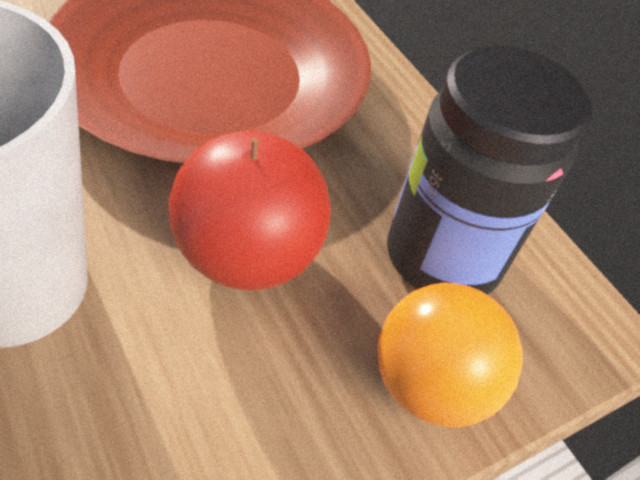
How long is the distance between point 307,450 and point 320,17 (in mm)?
277

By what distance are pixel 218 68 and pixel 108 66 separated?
0.064 meters

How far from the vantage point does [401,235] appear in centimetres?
29.6

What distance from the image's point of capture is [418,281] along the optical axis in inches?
11.83

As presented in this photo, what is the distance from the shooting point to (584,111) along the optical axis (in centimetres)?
23.8

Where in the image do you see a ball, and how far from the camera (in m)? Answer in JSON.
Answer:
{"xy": [450, 355], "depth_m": 0.232}

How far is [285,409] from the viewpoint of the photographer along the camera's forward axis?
0.874 ft

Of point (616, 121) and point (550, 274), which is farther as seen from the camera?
point (616, 121)

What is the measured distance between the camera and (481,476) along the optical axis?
0.856 ft

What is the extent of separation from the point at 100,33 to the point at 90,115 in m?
0.081

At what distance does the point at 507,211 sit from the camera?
0.252 meters

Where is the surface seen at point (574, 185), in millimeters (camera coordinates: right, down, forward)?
(322, -69, 814)

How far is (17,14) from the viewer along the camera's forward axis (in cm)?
22.2

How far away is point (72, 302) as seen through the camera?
275mm

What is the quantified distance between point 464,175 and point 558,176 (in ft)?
0.117

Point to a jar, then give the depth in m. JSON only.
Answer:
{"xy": [486, 166], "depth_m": 0.239}

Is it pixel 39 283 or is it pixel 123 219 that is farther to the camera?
pixel 123 219

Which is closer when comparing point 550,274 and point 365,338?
point 365,338

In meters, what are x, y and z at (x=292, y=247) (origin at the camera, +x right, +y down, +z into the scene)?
(-0.011, 0.003, 0.262)
